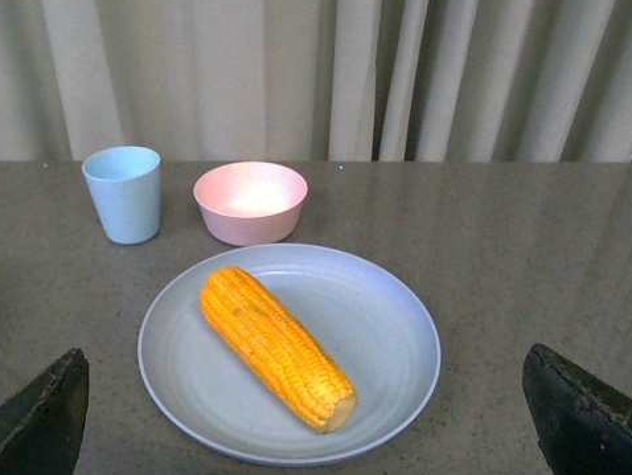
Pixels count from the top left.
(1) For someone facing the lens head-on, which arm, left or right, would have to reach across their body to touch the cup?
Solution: left
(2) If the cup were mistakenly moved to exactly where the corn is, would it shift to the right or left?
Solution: right
